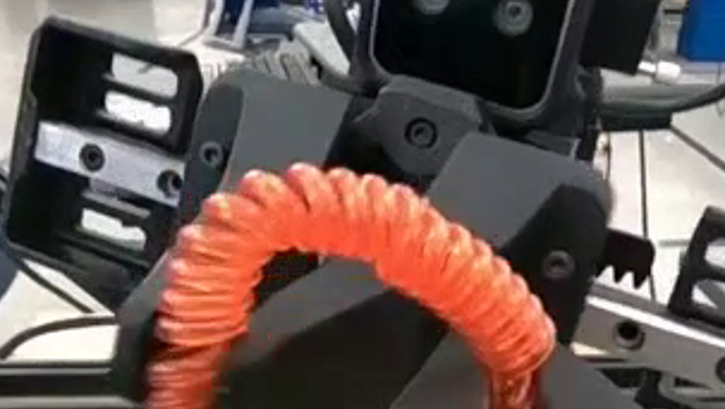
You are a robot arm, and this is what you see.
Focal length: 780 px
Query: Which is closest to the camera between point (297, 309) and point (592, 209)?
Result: It's point (297, 309).
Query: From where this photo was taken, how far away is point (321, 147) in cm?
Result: It's roughly 14.5 centimeters from the lens.
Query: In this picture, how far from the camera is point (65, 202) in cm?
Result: Approximately 19.2 centimeters.
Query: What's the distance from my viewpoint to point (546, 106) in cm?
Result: Approximately 16.8 centimeters.
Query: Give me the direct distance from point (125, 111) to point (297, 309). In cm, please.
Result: roughly 10.9 centimeters
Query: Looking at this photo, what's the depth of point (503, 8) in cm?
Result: The depth is 16.4 centimeters.
